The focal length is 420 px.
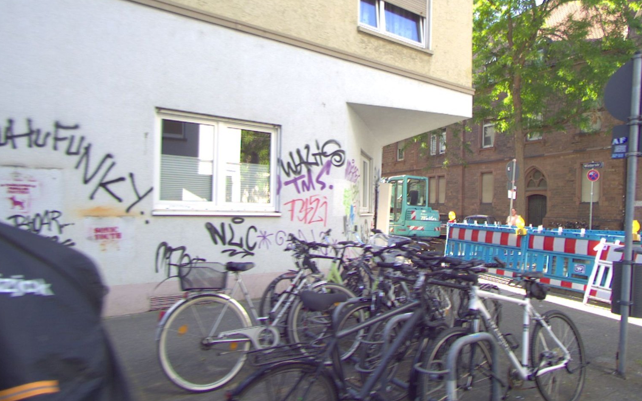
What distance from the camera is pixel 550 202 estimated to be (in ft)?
75.3

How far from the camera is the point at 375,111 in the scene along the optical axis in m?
8.55

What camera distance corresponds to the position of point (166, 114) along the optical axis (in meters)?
5.84

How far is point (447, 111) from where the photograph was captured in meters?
8.83

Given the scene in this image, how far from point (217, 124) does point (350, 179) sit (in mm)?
2914

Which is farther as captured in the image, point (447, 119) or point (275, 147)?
point (447, 119)

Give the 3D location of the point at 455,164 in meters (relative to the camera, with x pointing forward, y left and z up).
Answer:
(29.23, -9.54, 2.46)

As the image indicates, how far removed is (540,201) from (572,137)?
407cm

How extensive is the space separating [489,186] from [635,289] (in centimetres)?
2481

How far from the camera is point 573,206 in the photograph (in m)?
21.8

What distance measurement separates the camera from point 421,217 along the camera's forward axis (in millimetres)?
13687

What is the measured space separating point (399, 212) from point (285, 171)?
26.2 ft

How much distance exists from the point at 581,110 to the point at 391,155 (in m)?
23.1

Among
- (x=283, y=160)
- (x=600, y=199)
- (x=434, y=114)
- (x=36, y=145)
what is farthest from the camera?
(x=600, y=199)

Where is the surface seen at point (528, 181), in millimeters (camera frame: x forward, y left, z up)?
(24641, -12489, 1118)

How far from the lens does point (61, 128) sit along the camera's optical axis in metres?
5.07

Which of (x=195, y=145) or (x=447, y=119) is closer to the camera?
(x=447, y=119)

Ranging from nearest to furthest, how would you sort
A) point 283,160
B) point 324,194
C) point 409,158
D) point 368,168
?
point 283,160 < point 324,194 < point 368,168 < point 409,158

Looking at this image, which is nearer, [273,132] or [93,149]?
[93,149]

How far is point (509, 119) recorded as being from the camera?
2133cm

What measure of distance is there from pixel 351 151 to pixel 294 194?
1.88 meters

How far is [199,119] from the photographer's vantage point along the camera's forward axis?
608 centimetres

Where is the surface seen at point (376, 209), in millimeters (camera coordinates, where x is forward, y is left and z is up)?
(10876, -1465, -233)
